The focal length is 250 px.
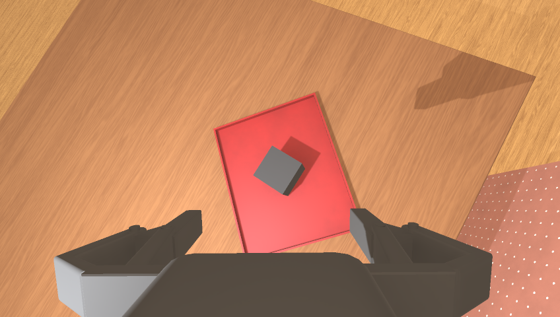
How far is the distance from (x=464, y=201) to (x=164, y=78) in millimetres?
605

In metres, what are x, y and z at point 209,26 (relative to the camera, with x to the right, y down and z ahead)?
(-0.152, -0.287, 0.546)

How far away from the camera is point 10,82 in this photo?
151.9cm

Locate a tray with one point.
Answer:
[310, 196]

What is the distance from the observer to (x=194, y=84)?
0.53 meters

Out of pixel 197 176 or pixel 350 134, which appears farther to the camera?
pixel 197 176

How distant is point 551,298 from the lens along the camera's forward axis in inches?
17.67

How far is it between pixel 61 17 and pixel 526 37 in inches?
95.43

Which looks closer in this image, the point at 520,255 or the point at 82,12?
the point at 520,255

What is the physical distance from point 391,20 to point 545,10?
1.934ft

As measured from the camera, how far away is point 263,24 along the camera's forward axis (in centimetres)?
52.2

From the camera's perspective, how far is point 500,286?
567 millimetres

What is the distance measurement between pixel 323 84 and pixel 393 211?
0.837ft

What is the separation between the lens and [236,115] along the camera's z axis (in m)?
0.49

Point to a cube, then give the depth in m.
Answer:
(279, 171), 0.395 m

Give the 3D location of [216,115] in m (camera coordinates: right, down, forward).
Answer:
(-0.126, -0.085, 0.501)

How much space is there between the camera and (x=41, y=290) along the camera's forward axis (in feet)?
1.64

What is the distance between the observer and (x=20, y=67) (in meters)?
1.53

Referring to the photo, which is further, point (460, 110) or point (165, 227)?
point (460, 110)
